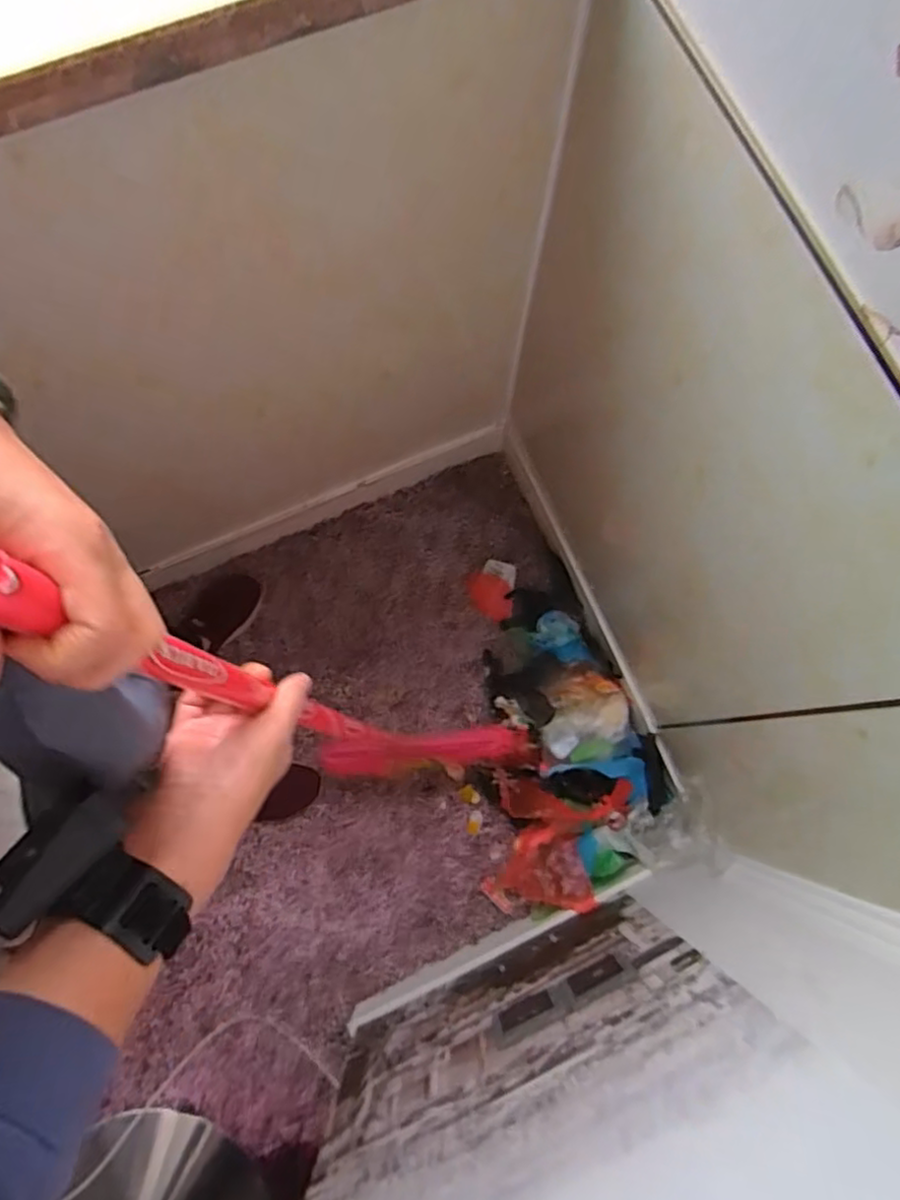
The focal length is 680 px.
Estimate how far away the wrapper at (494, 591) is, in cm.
126.2
